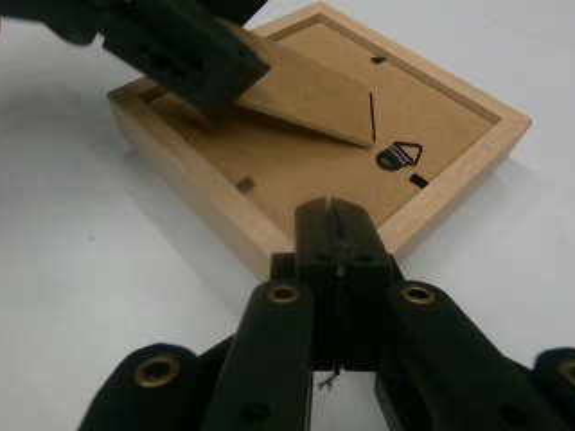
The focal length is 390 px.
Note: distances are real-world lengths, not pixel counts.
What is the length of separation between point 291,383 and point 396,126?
0.12 meters

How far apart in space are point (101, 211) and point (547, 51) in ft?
0.88

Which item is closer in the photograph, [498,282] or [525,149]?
[498,282]

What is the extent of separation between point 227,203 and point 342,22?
0.397 ft

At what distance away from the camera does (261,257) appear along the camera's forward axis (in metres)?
0.11

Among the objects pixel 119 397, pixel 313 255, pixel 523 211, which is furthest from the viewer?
pixel 523 211

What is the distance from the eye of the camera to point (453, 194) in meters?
0.13

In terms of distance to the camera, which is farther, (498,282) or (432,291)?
(498,282)

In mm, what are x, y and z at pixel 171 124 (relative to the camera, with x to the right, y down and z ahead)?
(-44, -34, 148)

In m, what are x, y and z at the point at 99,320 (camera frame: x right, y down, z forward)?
(-0.063, 0.035, 0.130)

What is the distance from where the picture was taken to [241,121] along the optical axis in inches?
5.92

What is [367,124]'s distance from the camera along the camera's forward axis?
0.15m

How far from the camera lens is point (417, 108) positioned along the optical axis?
0.525 feet

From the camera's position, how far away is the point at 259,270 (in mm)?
119

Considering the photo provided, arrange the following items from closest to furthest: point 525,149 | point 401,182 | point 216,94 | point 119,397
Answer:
point 119,397, point 216,94, point 401,182, point 525,149

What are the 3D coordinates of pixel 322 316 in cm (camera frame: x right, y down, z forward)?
(0.7, 1.9, 7.3)

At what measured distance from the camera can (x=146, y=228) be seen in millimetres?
152

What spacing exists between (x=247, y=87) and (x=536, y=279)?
127mm

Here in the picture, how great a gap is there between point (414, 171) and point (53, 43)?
0.21 metres

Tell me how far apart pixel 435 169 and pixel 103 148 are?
5.57 inches

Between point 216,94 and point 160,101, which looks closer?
point 216,94

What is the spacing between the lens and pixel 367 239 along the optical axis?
7.5 centimetres

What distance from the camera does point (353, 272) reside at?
0.07 metres
